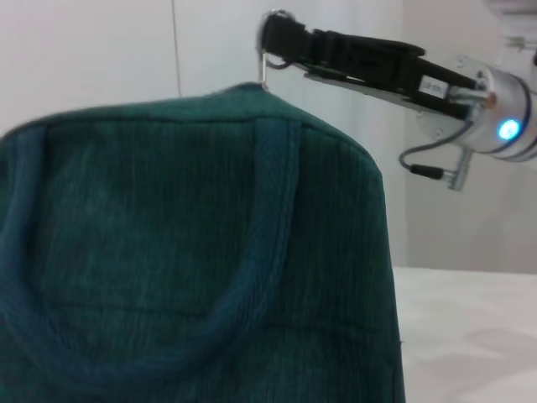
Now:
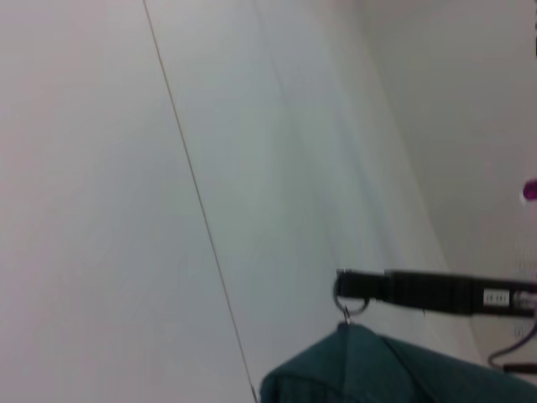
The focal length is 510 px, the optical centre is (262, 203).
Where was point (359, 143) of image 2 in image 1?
out of view
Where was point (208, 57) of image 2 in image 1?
out of view
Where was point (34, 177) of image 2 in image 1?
out of view
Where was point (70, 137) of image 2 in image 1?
out of view
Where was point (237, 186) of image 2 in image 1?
out of view
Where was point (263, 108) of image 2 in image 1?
out of view
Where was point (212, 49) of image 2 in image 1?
out of view
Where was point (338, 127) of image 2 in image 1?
out of view
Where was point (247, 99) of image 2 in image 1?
out of view
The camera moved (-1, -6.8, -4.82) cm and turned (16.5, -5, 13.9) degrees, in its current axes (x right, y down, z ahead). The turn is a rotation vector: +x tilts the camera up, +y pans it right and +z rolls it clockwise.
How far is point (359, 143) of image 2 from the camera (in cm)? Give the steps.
Same point in image 1: out of view, so can't triangulate
Depth ≈ 126.3 cm
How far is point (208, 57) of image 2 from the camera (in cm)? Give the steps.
Same point in image 1: out of view, so can't triangulate
Depth ≈ 85.3 cm
